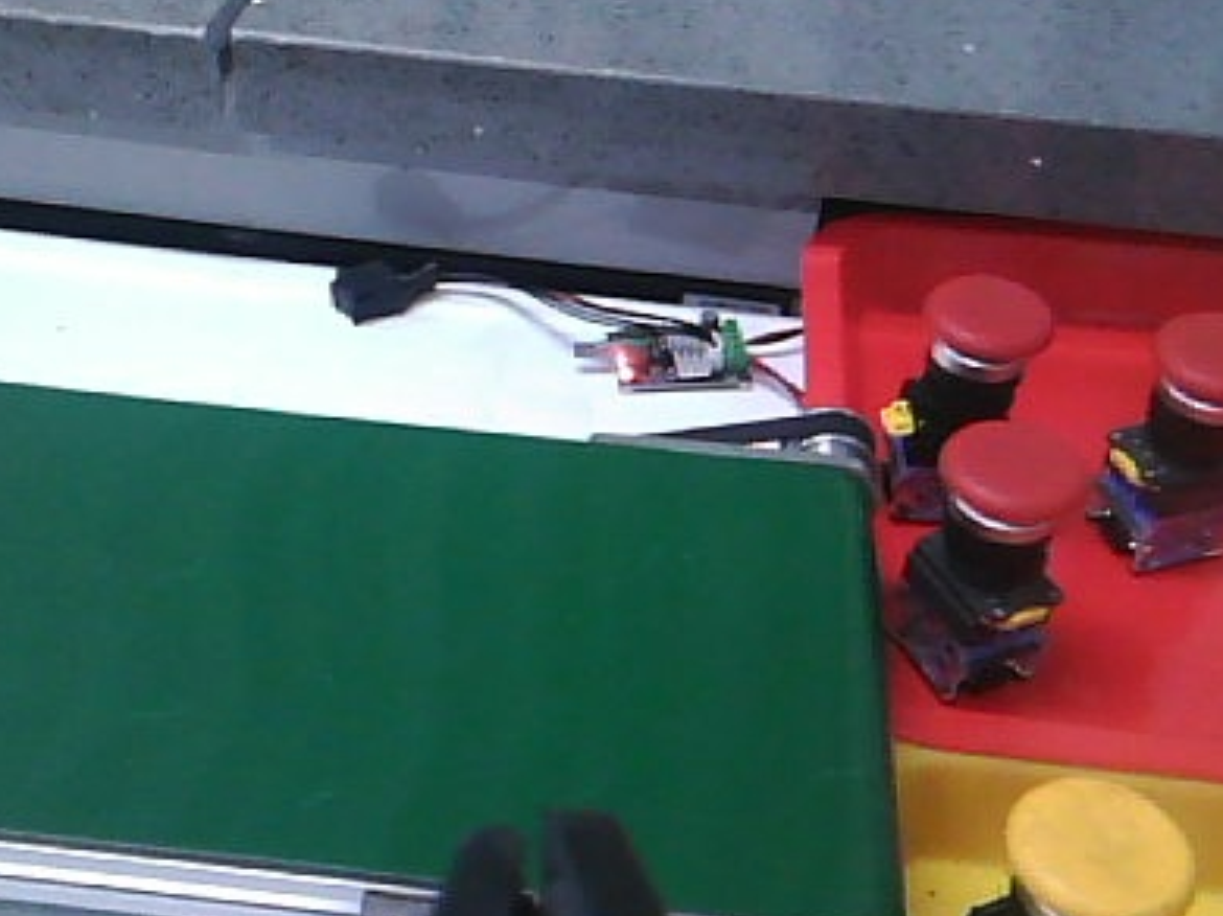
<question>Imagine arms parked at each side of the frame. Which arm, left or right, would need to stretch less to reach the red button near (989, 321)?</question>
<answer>right</answer>
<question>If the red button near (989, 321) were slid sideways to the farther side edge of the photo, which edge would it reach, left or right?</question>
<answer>left</answer>
